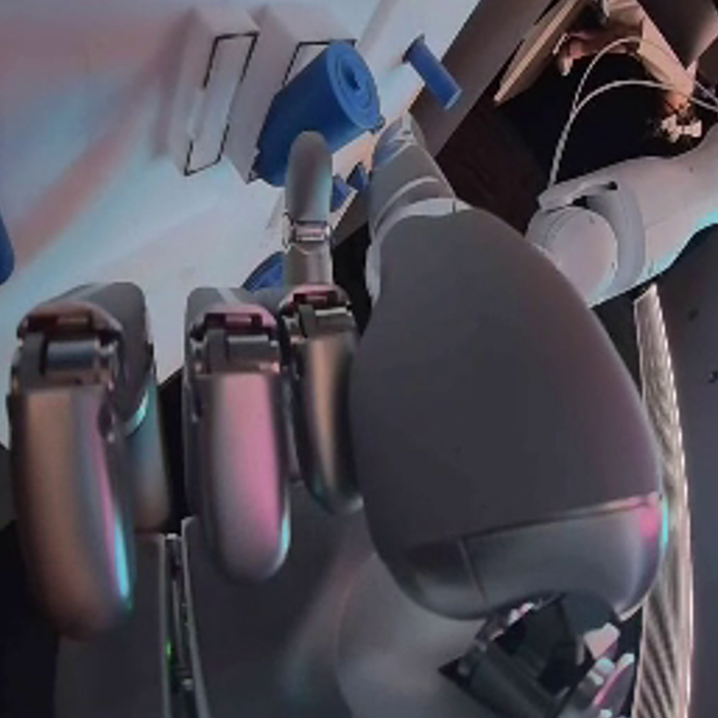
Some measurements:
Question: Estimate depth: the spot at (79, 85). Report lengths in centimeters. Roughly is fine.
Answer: 8 cm.

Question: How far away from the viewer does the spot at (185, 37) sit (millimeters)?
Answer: 91 mm.

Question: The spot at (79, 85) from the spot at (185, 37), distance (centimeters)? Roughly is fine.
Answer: 4 cm.

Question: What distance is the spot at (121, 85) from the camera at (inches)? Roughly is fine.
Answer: 3 in.

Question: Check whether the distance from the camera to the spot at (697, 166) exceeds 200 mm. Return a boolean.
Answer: True

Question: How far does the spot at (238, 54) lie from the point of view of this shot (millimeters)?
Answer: 99 mm.

